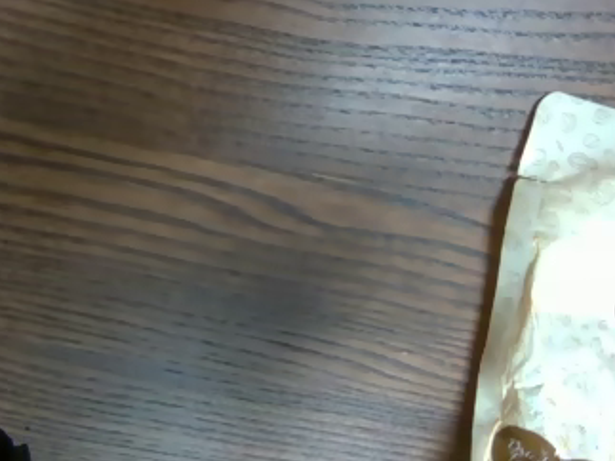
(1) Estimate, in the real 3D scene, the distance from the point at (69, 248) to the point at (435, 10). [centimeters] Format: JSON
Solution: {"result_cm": 13.3}
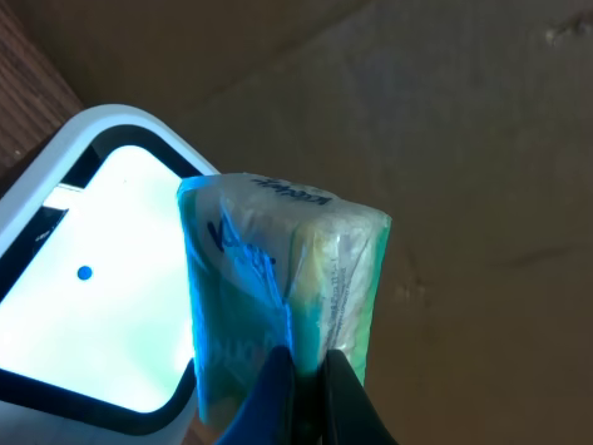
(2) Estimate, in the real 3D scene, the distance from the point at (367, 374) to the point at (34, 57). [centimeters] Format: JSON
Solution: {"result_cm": 27.0}
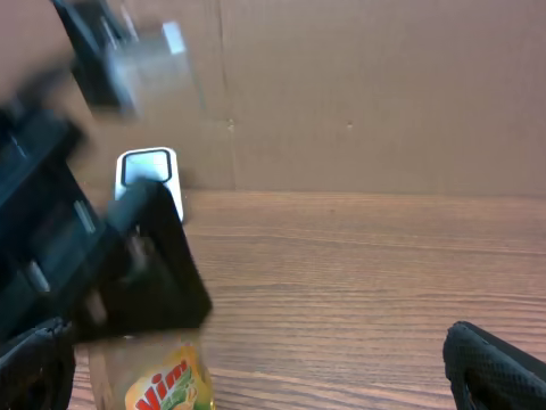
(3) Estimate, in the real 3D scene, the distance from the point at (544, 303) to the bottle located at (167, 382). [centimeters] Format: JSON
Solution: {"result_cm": 36.9}
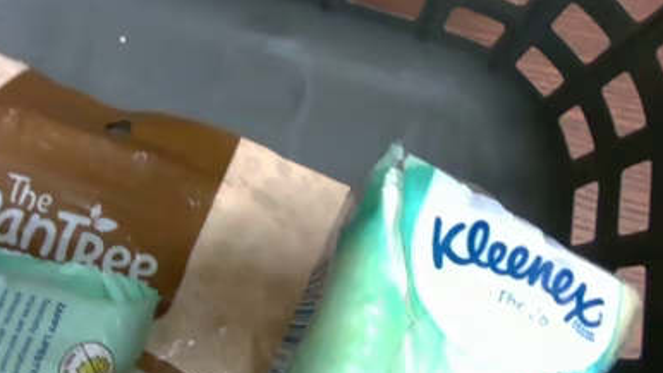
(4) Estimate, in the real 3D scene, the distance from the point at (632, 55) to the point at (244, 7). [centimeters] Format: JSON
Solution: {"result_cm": 12.8}
